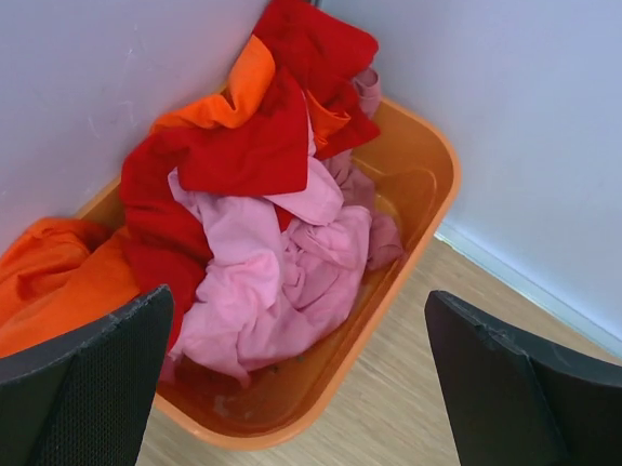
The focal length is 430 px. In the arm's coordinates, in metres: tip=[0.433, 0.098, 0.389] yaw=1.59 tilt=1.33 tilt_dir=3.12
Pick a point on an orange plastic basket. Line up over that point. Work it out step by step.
Orange plastic basket: at (411, 162)
Going straight down, the gripper lands at: (253, 401)
Offset right in the image ≈ 0.166 m
Offset up in the image ≈ 0.257 m
Image right, in the arm's axes = (cos(yaw), sin(yaw)) = (cos(1.59), sin(1.59)) = (-0.019, 1.000)
Image up, in the arm's axes = (-sin(yaw), cos(yaw)) = (-1.000, -0.019)
Move = offset right · image right + offset up · image up = 0.166 · (-0.019, 1.000) + 0.257 · (-1.000, -0.019) = (-0.260, 0.161) m
Target = tip + move = (0.433, 0.098) + (-0.260, 0.161) = (0.173, 0.259) m
Length of the move = √((-0.260)² + 0.161²) = 0.306 m
Lined up already (within 0.02 m)? 0.306 ≥ 0.02, so no
